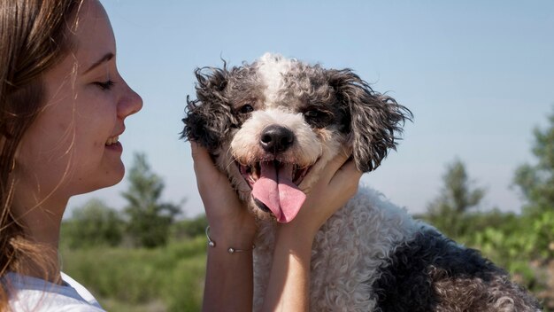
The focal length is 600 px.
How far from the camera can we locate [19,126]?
1.82 metres

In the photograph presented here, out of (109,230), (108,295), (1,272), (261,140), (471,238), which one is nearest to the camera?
(1,272)

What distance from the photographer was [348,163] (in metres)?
3.07

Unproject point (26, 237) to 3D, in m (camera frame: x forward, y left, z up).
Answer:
(1.89, 0.79, -0.26)

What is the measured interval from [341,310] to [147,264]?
11.7m

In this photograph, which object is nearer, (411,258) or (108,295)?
(411,258)

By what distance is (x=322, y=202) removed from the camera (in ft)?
9.23

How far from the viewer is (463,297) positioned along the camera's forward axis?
2.98m

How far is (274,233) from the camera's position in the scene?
3205mm

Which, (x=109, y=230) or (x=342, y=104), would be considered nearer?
(x=342, y=104)

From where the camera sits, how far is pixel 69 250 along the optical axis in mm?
15883

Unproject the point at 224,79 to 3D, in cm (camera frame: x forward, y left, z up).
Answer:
(340, 30, 43)

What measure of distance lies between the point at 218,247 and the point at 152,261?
39.3 ft

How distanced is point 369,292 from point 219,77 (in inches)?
56.3

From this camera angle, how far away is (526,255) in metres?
8.37

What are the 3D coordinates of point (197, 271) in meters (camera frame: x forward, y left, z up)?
(12.45, 1.64, -2.40)

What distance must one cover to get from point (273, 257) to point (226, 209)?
327mm

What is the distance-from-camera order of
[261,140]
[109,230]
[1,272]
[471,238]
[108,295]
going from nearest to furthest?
[1,272] → [261,140] → [471,238] → [108,295] → [109,230]

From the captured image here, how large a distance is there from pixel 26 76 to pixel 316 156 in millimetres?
1527

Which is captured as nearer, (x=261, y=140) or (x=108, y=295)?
(x=261, y=140)

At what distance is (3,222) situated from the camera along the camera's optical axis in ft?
5.91

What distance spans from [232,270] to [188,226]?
50.7 feet

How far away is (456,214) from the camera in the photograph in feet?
41.4
